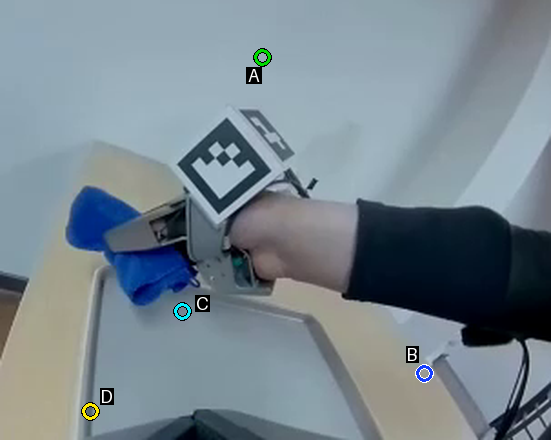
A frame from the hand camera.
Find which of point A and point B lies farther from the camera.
Point A.

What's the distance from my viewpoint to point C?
31.2 cm.

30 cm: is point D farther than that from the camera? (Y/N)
N.

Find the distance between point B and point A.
102.4 cm.

